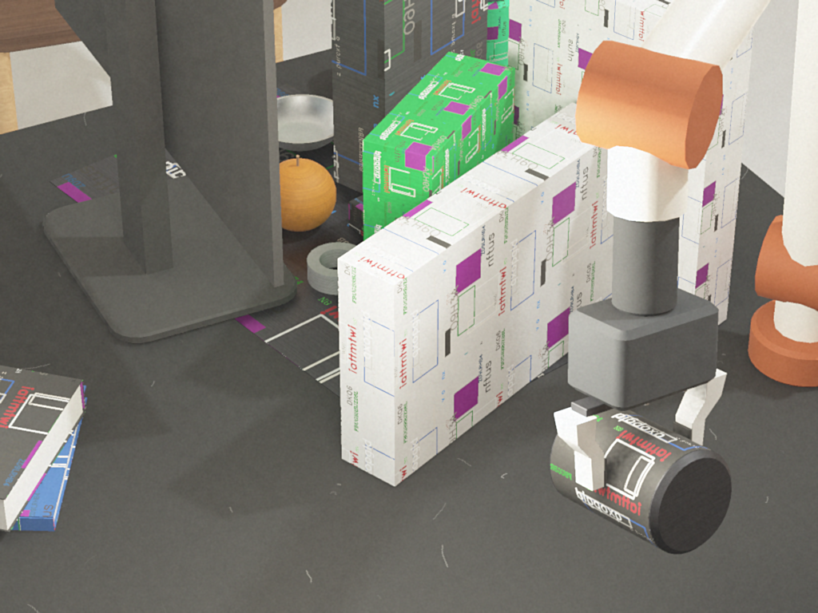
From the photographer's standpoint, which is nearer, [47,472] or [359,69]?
[47,472]

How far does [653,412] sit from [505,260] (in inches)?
7.42

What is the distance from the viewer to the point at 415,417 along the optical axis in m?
1.853

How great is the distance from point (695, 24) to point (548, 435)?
48.5 centimetres

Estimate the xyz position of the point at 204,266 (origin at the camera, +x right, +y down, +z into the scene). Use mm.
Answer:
(-179, -35, 2098)

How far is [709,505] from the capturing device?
62.89 inches

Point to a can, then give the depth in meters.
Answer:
(650, 482), 1.572 meters

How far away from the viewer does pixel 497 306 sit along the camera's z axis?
1.889 metres

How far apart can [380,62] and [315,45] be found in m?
2.013

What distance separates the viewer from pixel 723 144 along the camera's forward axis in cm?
192.3

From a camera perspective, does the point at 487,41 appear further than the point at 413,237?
Yes

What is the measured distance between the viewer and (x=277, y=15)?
3.318 metres

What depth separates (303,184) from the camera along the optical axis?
2121 mm

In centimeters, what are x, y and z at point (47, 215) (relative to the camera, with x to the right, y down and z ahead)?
(-32.6, -8.2, 216.3)

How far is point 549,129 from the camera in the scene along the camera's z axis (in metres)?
1.934

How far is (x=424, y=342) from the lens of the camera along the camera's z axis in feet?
5.978

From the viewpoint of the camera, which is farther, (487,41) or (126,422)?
(487,41)

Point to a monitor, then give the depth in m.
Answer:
[220,140], 1.888 m

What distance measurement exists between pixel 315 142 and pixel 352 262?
0.482 m
